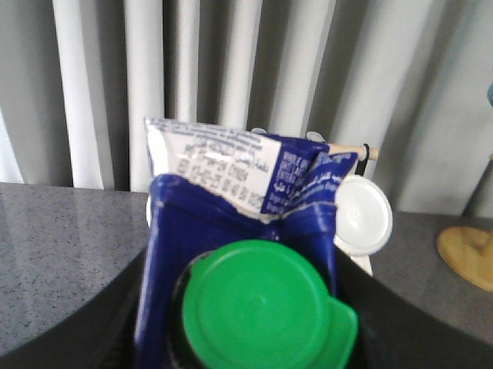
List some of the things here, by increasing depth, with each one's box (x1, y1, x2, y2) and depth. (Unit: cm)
1. white cup: [334, 175, 393, 257]; 35.5 cm
2. white curtain: [0, 0, 493, 217]; 53.3 cm
3. wooden stand: [438, 227, 493, 292]; 53.9 cm

